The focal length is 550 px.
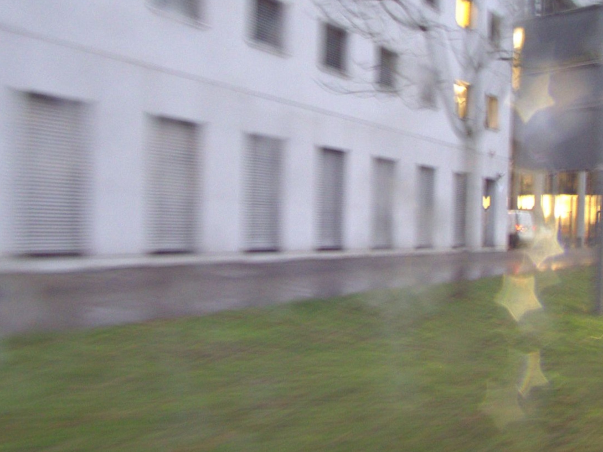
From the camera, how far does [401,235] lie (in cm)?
1884

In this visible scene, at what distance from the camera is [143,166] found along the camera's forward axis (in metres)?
11.6

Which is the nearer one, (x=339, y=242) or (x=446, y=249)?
(x=339, y=242)

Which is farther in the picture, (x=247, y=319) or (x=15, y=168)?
(x=15, y=168)

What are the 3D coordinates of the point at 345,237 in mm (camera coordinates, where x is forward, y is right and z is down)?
(16721, 1334, 334)

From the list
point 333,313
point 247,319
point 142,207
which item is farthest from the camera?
point 142,207

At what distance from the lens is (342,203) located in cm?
1677

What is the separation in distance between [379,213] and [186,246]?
25.3 feet

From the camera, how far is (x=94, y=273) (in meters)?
9.76

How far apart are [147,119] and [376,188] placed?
28.6ft

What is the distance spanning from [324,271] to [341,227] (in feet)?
16.6

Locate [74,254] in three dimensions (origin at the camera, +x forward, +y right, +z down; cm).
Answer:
(1047, -433, 53)

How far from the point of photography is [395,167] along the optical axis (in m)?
18.7

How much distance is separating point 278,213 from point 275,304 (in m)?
7.94

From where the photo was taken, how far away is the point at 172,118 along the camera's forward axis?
40.3 feet

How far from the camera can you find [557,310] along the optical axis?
7.85 meters

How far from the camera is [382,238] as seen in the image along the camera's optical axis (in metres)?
18.3

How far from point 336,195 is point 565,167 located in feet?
27.4

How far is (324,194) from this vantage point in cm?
1620

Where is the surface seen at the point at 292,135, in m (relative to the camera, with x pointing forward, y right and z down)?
(14.83, -0.25, -2.33)

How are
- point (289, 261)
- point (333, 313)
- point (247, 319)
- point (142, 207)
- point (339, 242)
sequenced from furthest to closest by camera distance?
1. point (339, 242)
2. point (289, 261)
3. point (142, 207)
4. point (333, 313)
5. point (247, 319)

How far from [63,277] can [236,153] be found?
5.53 metres

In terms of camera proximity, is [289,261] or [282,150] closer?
[289,261]
